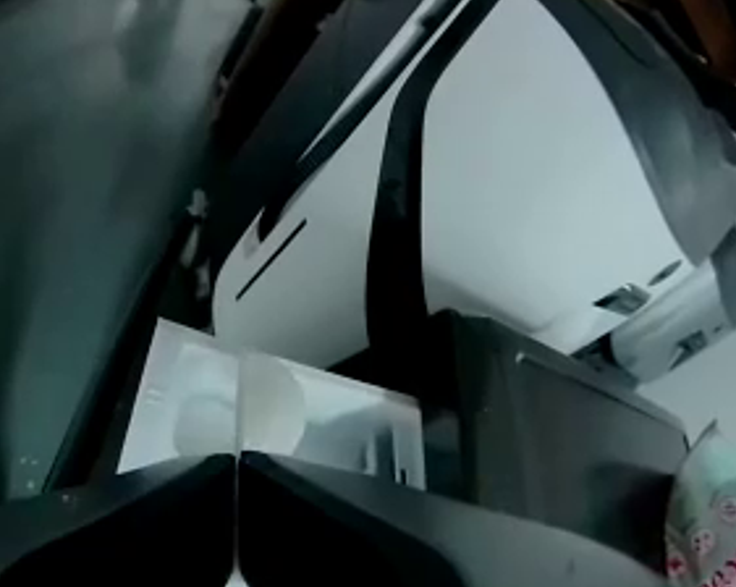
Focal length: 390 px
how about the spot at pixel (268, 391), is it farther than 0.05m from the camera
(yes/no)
Yes.
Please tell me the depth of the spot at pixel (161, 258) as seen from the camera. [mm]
997mm.
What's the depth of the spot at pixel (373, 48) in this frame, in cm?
54cm.
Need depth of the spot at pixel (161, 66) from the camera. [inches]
57in.
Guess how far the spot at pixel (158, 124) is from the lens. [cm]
125cm.
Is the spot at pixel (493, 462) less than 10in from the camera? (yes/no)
Yes.
